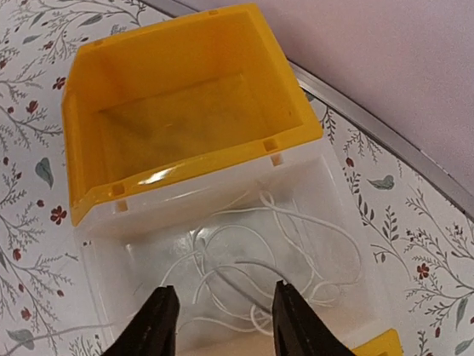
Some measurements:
Which direction, right or left, gets the floral cloth at (20, 20) over to the end yellow bin at (179, 100)?

right

Moving the floral cloth at (20, 20) toward the end yellow bin at (179, 100): up or down, as seen in the picture?

down

